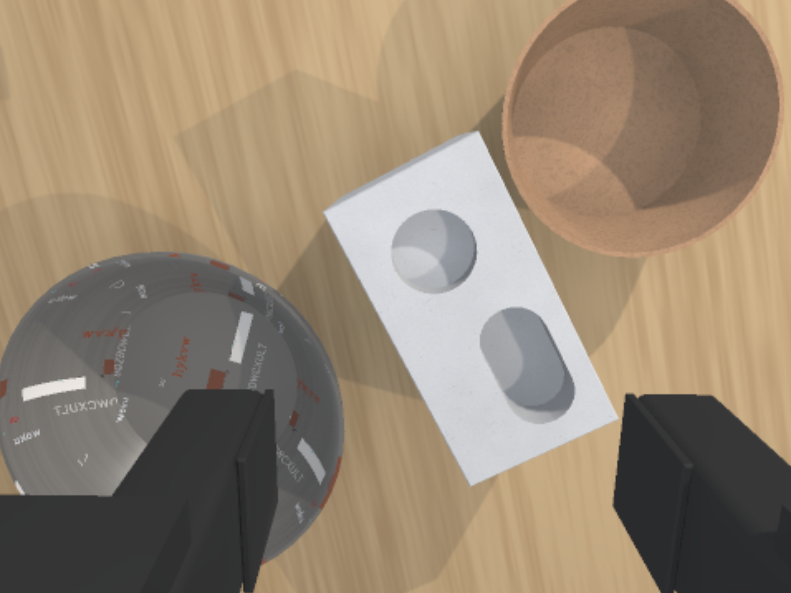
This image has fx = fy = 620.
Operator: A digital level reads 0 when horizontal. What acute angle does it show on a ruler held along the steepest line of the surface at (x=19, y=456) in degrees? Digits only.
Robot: 80
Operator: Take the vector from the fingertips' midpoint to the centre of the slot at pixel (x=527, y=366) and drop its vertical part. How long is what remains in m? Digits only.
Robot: 0.050
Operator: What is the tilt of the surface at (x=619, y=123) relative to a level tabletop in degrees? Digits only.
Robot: 0
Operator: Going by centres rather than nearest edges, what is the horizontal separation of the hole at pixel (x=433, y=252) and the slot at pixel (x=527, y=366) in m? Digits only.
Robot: 0.054
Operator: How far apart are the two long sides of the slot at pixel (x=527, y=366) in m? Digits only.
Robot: 0.025
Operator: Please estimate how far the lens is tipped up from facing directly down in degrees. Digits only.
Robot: 14
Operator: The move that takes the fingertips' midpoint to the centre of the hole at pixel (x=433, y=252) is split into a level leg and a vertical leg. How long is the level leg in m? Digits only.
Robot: 0.011
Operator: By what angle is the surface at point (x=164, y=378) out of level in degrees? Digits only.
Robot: 0
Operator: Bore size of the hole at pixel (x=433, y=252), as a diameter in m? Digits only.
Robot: 0.030
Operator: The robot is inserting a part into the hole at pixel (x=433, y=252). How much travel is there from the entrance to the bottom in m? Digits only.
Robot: 0.009
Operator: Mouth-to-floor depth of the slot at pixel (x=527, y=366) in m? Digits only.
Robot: 0.016
